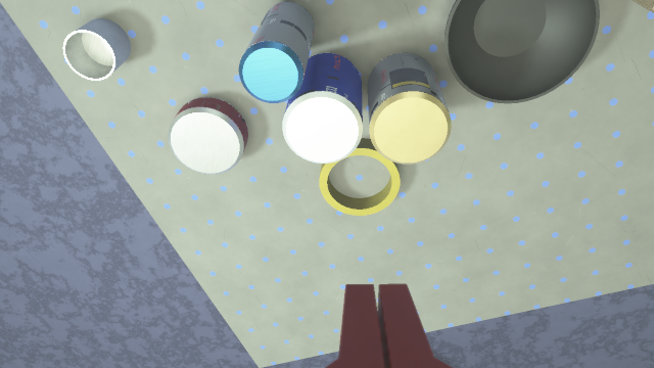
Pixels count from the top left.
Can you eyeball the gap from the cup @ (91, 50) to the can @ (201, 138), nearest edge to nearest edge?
75 mm
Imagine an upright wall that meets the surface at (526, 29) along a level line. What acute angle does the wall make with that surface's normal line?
0 deg
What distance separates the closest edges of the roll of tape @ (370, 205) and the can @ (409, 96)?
37 mm
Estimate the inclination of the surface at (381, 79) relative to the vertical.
0 deg
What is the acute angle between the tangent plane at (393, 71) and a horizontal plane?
90 deg
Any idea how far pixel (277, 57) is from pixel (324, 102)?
65 mm
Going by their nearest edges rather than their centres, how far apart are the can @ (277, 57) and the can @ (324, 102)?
10 mm
